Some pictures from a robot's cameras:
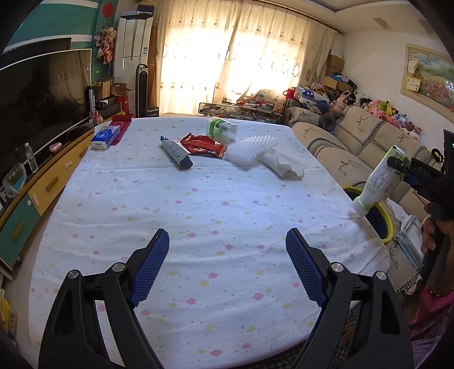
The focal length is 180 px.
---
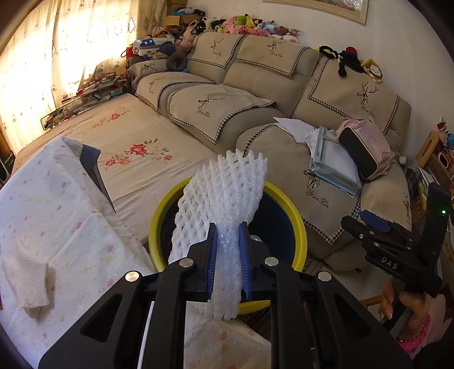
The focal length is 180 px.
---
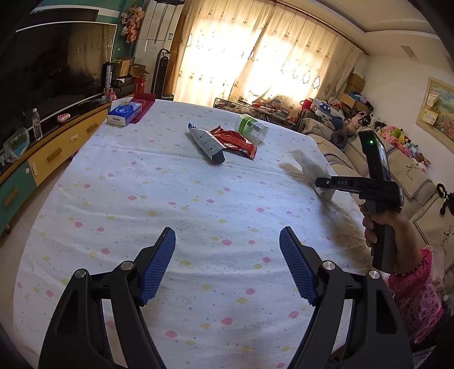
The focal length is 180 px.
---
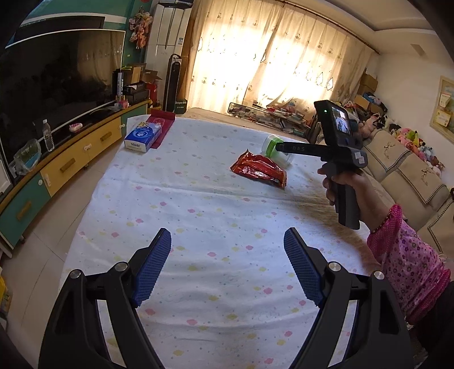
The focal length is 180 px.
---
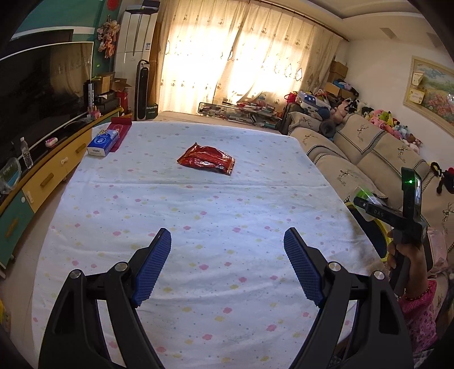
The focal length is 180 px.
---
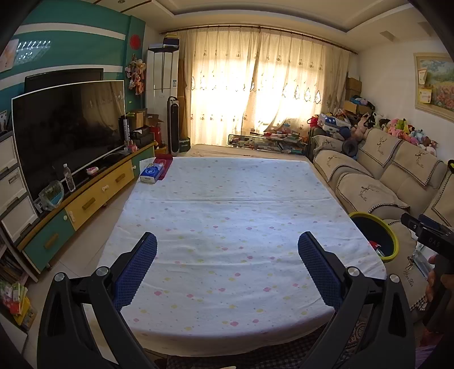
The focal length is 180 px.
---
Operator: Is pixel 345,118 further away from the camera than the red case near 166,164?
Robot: Yep
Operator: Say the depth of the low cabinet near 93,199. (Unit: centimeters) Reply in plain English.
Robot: Its depth is about 124.3 centimetres.
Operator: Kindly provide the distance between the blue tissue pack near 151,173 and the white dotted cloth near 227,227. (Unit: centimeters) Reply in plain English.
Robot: Best guess: 29.2 centimetres.
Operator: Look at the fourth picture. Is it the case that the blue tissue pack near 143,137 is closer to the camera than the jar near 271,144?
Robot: Yep
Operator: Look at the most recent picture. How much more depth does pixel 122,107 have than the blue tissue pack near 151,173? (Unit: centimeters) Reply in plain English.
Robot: 124.5 centimetres, approximately.
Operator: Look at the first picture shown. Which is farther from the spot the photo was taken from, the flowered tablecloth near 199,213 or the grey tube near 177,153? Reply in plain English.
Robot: Probably the grey tube.
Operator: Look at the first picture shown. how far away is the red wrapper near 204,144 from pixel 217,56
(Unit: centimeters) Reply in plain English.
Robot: The distance is about 268.8 centimetres.
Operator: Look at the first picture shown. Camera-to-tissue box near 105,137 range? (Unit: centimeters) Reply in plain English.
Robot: Maybe 33.5 centimetres.
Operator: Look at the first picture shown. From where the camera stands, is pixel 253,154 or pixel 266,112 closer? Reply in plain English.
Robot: I'd say pixel 253,154.
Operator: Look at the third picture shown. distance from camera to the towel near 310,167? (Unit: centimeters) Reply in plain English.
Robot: 32.3 centimetres from the camera.
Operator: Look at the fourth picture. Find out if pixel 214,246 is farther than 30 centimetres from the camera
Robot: Nope
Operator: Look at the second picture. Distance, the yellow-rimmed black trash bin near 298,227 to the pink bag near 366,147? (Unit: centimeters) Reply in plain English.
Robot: That's roughly 66.1 centimetres.
